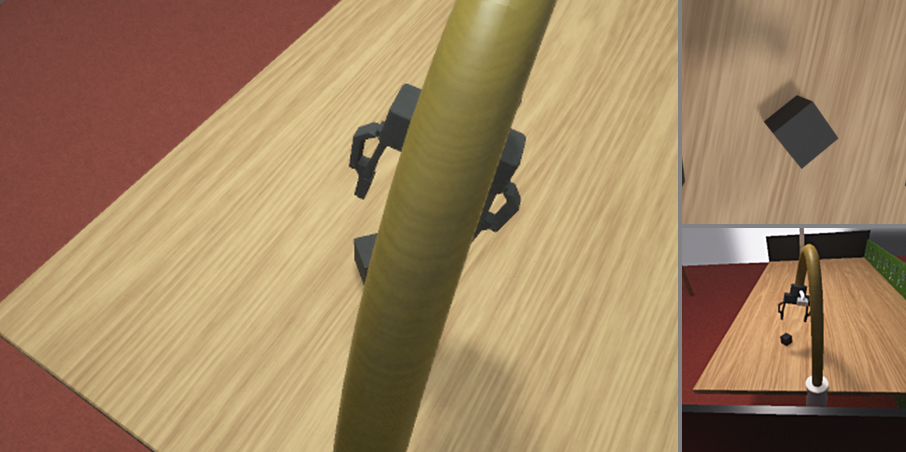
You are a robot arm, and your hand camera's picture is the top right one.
Query: Is the block to your left, gripper-wise?
Result: no
Query: What's the approach-axis offset to the block from the fingertips? [inches] Reply in plain English.
Result: The fingertips would come level with the block after a forward move of 3.9 inches.
